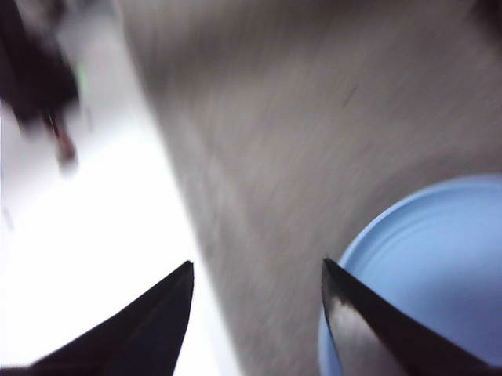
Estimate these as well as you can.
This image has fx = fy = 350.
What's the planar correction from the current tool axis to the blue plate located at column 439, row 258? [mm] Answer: 115 mm to the right; 52 mm down
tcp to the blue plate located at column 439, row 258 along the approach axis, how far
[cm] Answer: 9 cm
